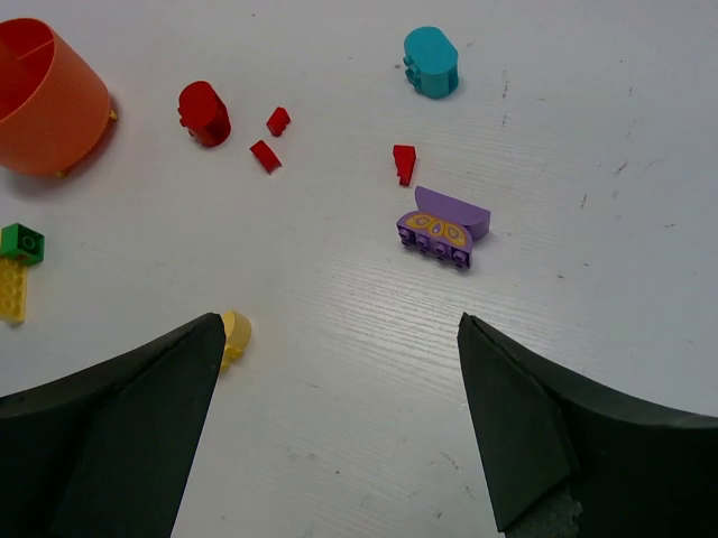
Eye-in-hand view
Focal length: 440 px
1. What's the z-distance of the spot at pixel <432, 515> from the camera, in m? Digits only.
0.302
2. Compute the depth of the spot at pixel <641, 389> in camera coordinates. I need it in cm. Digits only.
30.1
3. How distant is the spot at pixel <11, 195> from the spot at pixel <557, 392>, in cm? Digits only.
62.6
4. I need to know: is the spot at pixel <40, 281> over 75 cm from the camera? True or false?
false
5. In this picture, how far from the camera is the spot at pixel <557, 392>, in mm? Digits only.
83
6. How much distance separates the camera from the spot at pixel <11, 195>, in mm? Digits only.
508
